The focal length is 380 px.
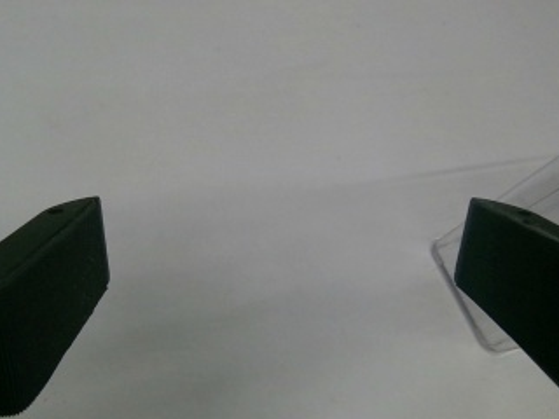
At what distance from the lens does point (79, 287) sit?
3.10 inches

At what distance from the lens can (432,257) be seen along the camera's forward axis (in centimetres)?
20.8

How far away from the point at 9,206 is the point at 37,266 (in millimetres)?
115

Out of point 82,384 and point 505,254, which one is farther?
point 82,384

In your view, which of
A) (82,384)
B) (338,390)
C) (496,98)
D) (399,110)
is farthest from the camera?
(496,98)

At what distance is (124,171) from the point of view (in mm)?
179

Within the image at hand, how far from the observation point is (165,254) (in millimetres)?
165

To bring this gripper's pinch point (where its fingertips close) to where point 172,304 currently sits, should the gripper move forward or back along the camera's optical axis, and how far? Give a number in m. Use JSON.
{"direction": "forward", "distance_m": 0.044}

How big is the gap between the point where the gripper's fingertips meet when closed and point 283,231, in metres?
0.08

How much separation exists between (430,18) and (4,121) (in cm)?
32.9

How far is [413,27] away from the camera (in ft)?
1.04

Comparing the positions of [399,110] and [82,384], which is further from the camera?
[399,110]

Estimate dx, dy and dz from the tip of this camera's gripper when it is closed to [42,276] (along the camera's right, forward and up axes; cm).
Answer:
(-4.7, -4.5, -1.0)

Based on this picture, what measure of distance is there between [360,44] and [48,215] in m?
0.27

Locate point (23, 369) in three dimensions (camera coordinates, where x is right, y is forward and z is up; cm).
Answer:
(-4.4, 6.2, -2.8)

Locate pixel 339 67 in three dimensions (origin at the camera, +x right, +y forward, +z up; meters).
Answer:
(0.041, 0.265, 0.099)

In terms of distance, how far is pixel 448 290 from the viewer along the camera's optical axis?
200mm

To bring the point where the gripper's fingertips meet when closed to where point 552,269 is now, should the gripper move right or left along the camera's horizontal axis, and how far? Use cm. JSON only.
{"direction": "right", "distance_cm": 5.0}

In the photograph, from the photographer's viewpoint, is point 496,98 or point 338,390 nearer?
point 338,390

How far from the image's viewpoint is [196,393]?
143 mm

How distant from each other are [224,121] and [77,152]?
0.257 feet

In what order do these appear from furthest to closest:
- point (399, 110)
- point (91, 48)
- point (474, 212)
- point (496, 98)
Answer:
1. point (496, 98)
2. point (399, 110)
3. point (91, 48)
4. point (474, 212)

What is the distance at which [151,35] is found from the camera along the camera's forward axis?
0.749 ft

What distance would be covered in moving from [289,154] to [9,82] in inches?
5.88

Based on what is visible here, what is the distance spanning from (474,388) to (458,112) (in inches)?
7.26

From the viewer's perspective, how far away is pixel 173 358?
14.6 centimetres

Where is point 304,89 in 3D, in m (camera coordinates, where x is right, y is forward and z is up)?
(0.016, 0.244, 0.077)
